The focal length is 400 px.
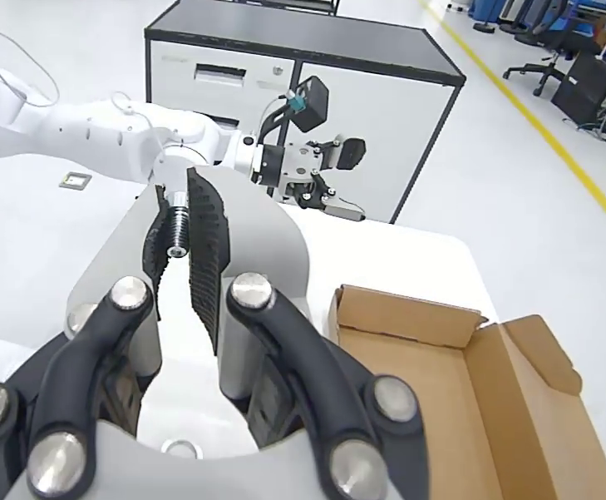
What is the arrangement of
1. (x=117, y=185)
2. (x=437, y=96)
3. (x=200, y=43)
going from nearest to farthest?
1. (x=200, y=43)
2. (x=437, y=96)
3. (x=117, y=185)

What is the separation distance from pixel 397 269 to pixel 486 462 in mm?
307

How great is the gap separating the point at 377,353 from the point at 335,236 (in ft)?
0.78

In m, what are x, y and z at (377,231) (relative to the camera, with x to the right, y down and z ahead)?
(0.138, -0.037, 0.824)

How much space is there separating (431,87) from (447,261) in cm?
40.8

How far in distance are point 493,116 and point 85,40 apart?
3.15 metres

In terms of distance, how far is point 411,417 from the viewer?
79mm

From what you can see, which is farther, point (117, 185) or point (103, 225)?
point (117, 185)

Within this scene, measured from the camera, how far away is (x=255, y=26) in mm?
949

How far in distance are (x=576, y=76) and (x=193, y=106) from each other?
3335mm

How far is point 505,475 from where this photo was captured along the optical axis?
0.55 m

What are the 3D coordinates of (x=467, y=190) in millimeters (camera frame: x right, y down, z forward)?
(846, -320, 2274)

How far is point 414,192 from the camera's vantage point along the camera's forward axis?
2163mm

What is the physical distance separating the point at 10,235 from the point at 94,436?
1.73 metres

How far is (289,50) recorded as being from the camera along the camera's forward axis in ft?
2.88

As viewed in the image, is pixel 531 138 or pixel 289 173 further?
pixel 531 138

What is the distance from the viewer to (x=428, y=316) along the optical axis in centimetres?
64.8

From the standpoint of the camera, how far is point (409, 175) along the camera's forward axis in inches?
43.41

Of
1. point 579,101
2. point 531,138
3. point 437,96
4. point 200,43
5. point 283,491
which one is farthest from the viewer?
point 579,101

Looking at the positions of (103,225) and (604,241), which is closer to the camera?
(103,225)

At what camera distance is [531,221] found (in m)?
2.20

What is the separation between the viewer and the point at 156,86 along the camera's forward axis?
93.6 centimetres

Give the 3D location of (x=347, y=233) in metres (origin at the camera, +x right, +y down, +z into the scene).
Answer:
(0.077, -0.033, 0.803)
